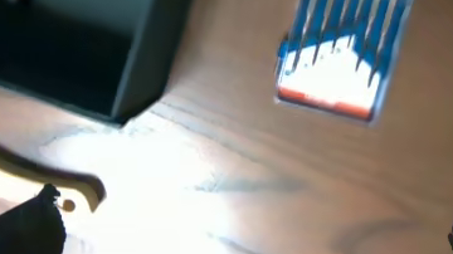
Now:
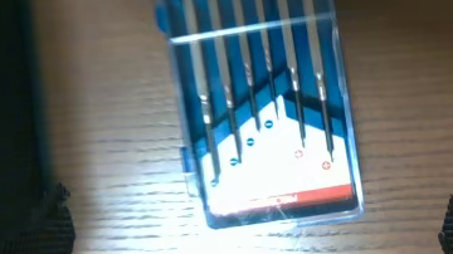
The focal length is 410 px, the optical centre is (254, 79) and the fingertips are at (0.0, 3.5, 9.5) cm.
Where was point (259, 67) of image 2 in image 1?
[351, 11]
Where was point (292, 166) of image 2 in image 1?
[340, 83]
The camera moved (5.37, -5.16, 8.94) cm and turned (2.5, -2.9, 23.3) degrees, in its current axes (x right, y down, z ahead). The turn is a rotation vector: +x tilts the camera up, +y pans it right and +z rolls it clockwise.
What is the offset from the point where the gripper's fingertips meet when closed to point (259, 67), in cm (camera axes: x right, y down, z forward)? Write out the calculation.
Match in image 1: (351, 11)
Lens distortion: small
Corrected for the turn = (351, 11) rotated by (-2.5, 2.9, -23.3) degrees = (340, -9)
Disparity in x = 340 − 259 = 81 px
Pixels from centre = 340 − 254 = 86 px
Depth = (focal length × move right − pixels from centre × move ahead) / disparity = (410 × 5.37 − 86 × 8.94) / 81 = (2201.7 − 768.84) / 81 = 1432.86 / 81 = 17.7 cm
Right of the camera = (x − centre x) × depth / focal length = (259 − 254) × 17.7 / 410 = 0.2 cm
Down from the camera = (y − centre y) × depth / focal length = (67 − 79) × 17.7 / 410 = -0.5 cm
From the fingertips = (right, down, depth) − fingertips = (0.2, -0.5, 17.7) − (0.0, 3.5, 9.5) = (0.2, -4.0, 8.2) cm
Is that point where the fingertips would close? no
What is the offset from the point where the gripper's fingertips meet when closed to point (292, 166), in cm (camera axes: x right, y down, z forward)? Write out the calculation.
Match in image 1: (340, 83)
Lens distortion: small
Corrected for the turn = (340, 83) rotated by (-2.5, 2.9, -23.3) degrees = (359, 62)
Disparity in y = 62 − 166 = -104 px
Pixels from centre = 62 − 79 = -17 px
Depth = (focal length × move down − pixels from centre × move ahead) / disparity = (410 × (-5.16) − (-17) × 8.94) / (-104) = (-2115.6 − (-151.98)) / (-104) = -1963.62 / (-104) = 18.9 cm
Right of the camera = (x − centre x) × depth / focal length = (292 − 254) × 18.9 / 410 = 1.8 cm
Down from the camera = (y − centre y) × depth / focal length = (166 − 79) × 18.9 / 410 = 4.0 cm
From the fingertips = (right, down, depth) − fingertips = (1.8, 4.0, 18.9) − (0.0, 3.5, 9.5) = (1.8, 0.5, 9.4) cm
Is that point where the fingertips would close? no
